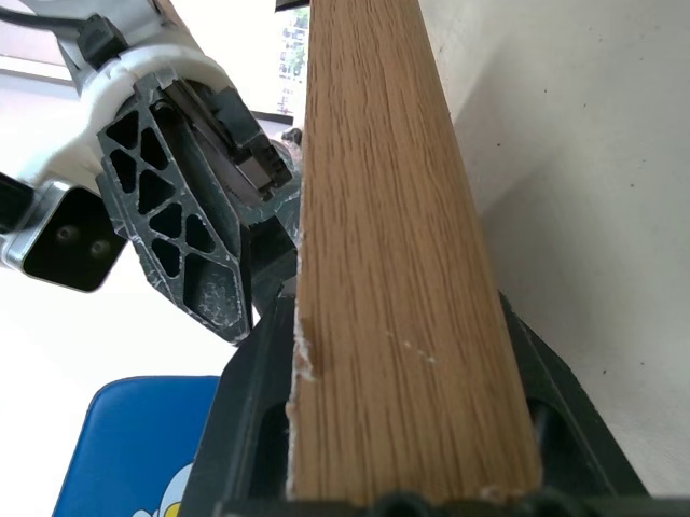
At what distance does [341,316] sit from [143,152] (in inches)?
3.69

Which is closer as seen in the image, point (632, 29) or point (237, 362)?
point (237, 362)

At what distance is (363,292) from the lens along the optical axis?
0.204ft

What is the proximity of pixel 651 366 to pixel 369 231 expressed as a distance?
0.08 m

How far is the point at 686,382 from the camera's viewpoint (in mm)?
88

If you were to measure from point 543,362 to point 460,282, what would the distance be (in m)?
0.02

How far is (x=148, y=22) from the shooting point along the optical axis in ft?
0.50

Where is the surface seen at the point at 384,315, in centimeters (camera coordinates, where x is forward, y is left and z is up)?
(6.1, -0.6, -0.8)

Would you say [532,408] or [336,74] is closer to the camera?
[532,408]

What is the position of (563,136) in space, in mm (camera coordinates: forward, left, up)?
(134, -69, 40)

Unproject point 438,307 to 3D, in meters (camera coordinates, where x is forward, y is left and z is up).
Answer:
(0.062, -0.014, -0.007)

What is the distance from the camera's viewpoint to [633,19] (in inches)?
4.46

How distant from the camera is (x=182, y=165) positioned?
0.12 metres

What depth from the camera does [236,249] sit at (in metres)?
0.10

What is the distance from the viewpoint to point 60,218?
0.477 ft

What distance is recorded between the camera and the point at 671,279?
0.09 meters

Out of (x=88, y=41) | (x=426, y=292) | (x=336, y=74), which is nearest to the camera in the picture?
(x=426, y=292)

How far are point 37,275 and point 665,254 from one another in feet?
0.62

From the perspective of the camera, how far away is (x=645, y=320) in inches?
3.91

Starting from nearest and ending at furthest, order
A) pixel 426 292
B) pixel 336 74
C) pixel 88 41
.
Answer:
pixel 426 292, pixel 336 74, pixel 88 41

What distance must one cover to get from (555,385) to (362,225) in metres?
0.04

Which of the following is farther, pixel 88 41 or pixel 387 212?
pixel 88 41

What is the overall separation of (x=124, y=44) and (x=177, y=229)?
0.256 ft
